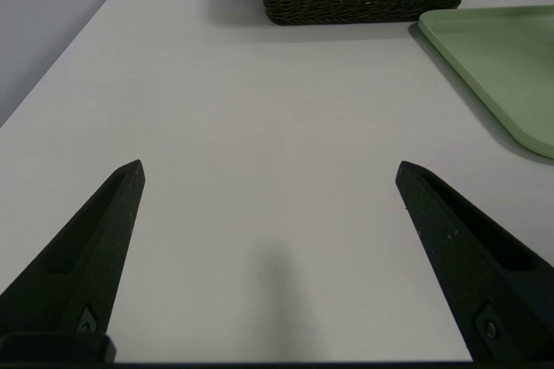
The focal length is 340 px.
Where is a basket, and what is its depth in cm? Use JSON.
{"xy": [296, 5], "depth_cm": 41.6}
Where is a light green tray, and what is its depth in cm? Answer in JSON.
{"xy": [510, 47], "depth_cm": 36.4}
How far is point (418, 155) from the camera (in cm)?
25.7
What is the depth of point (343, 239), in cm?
20.8
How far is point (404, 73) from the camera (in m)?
0.342
